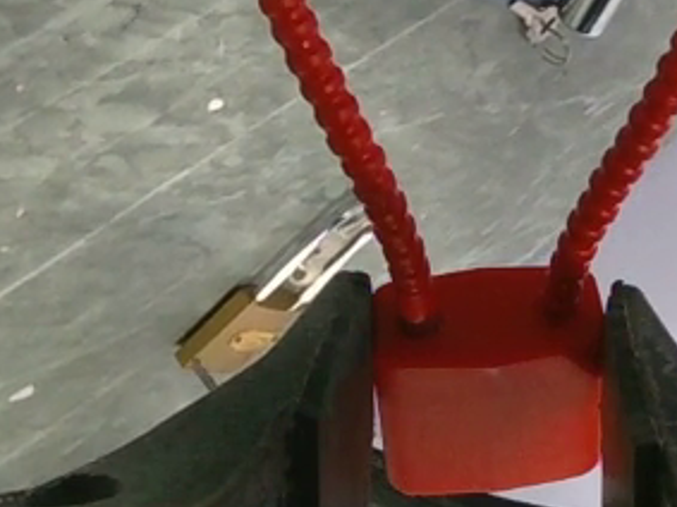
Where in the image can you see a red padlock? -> <489, 400>
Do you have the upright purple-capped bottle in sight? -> nope
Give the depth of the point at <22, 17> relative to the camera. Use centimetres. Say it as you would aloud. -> twenty-eight centimetres
